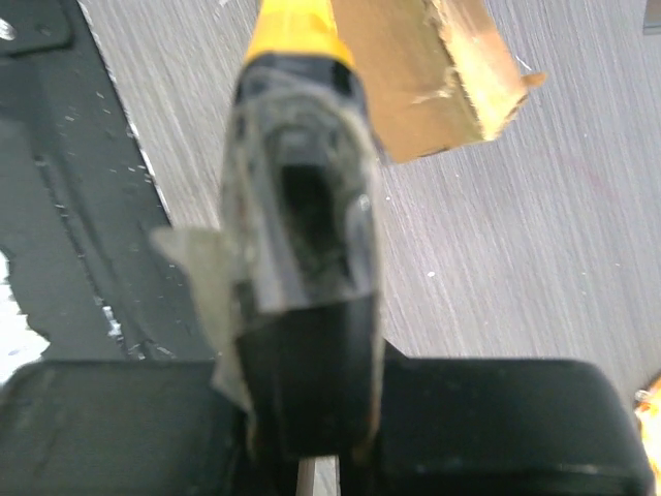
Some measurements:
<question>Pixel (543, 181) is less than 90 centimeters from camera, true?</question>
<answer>Yes</answer>
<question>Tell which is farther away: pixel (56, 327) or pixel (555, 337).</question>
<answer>Pixel (555, 337)</answer>
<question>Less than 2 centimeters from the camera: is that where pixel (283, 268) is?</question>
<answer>No</answer>
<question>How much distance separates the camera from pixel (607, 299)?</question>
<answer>Roughly 46.3 centimeters</answer>
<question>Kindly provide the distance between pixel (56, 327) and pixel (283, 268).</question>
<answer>Roughly 27.5 centimeters</answer>
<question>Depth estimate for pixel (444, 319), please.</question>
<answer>Roughly 37.8 centimeters</answer>
